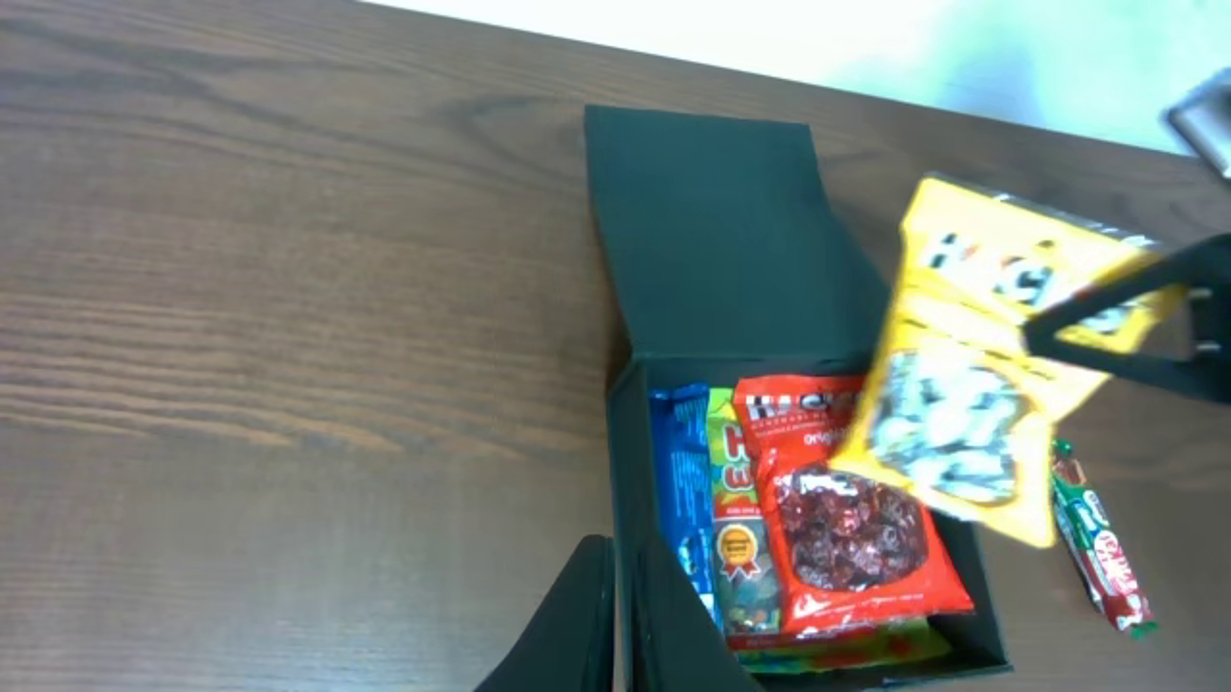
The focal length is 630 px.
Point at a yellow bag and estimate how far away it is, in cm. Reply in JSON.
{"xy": [964, 404], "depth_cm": 30.0}
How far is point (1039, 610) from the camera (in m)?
0.44
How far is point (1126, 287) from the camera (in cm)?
25.3
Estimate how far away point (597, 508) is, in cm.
39.5
